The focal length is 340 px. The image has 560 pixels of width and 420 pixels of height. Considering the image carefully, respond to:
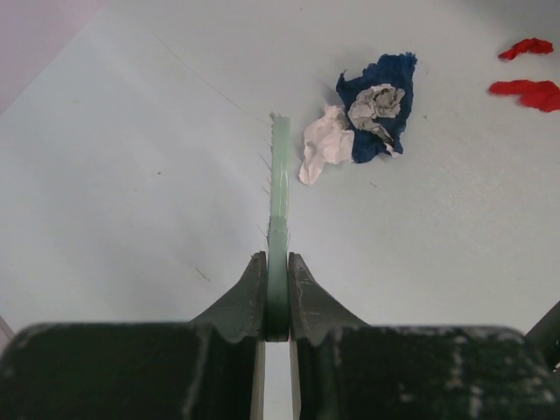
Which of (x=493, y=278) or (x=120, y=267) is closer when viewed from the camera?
(x=493, y=278)

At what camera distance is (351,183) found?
41.8cm

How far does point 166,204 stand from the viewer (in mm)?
448

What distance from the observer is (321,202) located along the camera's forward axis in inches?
16.56

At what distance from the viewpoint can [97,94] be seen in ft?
1.568

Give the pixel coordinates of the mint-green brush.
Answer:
(278, 206)

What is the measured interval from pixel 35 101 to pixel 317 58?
0.407m

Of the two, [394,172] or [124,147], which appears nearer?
[394,172]

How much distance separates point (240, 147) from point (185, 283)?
18.8 centimetres

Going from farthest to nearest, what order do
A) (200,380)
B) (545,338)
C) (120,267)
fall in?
(120,267), (545,338), (200,380)

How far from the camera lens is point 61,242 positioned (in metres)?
0.463

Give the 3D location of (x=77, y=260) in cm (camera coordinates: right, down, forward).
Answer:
(-27.7, 6.4, 45.7)

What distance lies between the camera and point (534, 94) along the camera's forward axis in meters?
0.398

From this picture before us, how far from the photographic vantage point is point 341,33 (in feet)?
1.441

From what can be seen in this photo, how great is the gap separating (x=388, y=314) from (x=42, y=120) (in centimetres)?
53.8

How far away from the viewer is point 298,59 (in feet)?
1.455

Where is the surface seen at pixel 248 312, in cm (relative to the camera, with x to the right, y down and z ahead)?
(-0.9, 2.5, 8.6)

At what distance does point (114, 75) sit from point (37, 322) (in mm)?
354
